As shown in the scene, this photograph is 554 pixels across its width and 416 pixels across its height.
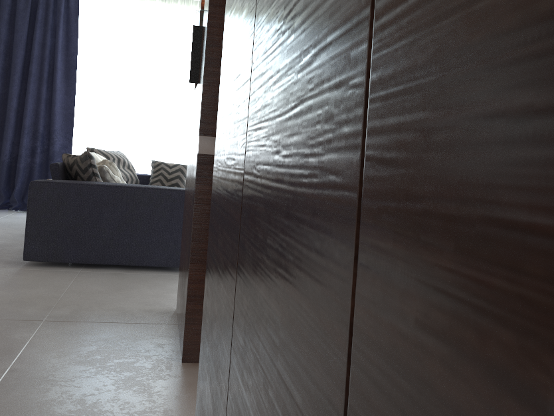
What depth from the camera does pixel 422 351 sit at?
264 millimetres

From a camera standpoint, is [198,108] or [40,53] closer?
[198,108]

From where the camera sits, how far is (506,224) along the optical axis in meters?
0.20

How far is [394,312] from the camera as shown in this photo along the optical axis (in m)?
0.29

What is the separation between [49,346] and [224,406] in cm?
139

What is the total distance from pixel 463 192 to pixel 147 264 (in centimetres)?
343

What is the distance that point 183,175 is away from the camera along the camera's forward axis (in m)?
6.08

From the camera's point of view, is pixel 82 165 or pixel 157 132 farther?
pixel 157 132

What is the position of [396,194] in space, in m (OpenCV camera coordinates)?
(0.06, -0.01, 0.30)

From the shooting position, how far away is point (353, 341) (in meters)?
0.35

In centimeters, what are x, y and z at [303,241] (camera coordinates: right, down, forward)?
(2, 3, 48)

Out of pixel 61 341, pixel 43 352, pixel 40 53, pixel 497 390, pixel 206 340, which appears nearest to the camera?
pixel 497 390

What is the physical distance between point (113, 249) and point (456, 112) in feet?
11.2

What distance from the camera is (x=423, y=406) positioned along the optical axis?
0.26 meters

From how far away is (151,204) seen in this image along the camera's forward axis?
3.51 metres

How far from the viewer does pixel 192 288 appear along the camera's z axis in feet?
6.55

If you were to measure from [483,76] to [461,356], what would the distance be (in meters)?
0.11

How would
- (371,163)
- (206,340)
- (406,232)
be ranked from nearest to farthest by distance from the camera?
(406,232)
(371,163)
(206,340)

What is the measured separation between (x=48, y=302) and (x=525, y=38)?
9.00ft

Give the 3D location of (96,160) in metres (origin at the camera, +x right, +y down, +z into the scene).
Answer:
(-1.46, -0.38, 4.69)

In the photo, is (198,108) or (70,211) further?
(70,211)

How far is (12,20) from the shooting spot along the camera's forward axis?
631 centimetres

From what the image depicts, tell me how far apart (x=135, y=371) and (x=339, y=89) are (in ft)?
5.51
